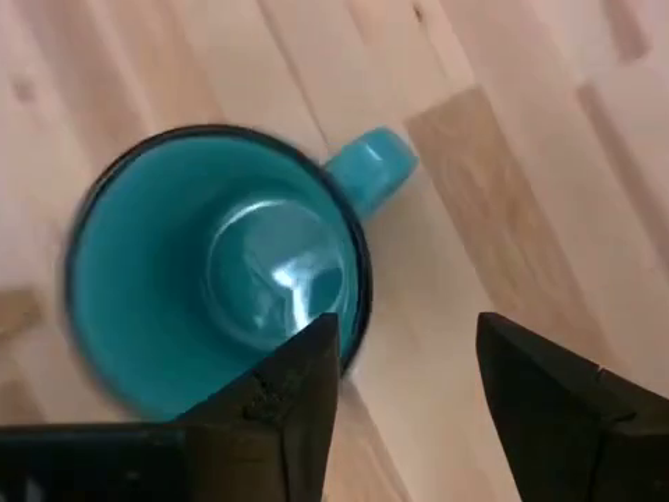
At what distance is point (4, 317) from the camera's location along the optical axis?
299mm

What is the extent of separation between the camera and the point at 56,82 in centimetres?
29.1

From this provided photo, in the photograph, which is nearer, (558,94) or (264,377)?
(264,377)

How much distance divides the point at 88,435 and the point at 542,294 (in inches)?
10.07

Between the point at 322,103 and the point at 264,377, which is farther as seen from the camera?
the point at 322,103

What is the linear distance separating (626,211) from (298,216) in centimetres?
18.4

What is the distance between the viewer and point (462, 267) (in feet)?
0.843

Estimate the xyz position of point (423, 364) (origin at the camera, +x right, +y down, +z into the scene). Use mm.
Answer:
(53, 67, 262)

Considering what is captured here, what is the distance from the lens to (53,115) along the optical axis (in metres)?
0.292

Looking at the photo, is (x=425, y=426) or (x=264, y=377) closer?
(x=264, y=377)

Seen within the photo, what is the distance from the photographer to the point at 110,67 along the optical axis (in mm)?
285

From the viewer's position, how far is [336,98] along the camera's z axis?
26.4cm

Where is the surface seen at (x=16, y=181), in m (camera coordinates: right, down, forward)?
(-0.199, -0.043, 0.296)

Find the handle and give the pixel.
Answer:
(377, 156)

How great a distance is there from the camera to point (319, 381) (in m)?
0.080

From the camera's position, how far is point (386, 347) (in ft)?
0.870

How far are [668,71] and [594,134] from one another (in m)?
0.052
